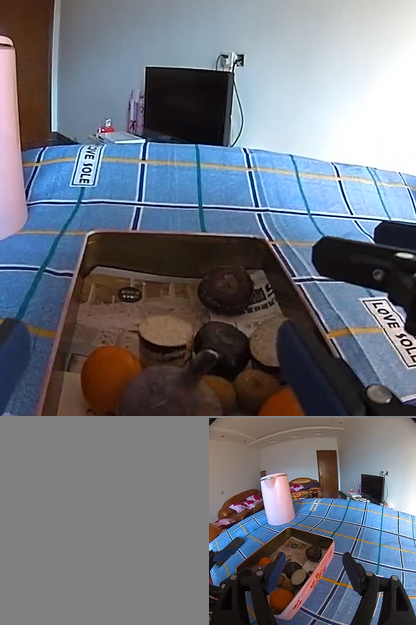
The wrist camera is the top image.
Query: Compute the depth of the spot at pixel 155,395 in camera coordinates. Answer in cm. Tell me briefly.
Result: The spot at pixel 155,395 appears at a camera distance of 12.8 centimeters.
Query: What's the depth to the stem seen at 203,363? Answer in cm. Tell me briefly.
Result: The camera is separated from the stem seen at 203,363 by 13.5 centimeters.
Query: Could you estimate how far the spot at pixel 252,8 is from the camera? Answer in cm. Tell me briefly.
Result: The spot at pixel 252,8 lies at roughly 164.2 centimeters from the camera.
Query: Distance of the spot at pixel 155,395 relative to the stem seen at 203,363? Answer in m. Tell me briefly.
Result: From the stem seen at 203,363 to the spot at pixel 155,395 it is 0.024 meters.
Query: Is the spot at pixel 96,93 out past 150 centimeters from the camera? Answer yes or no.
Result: yes
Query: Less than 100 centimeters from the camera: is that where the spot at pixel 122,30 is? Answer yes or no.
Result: no
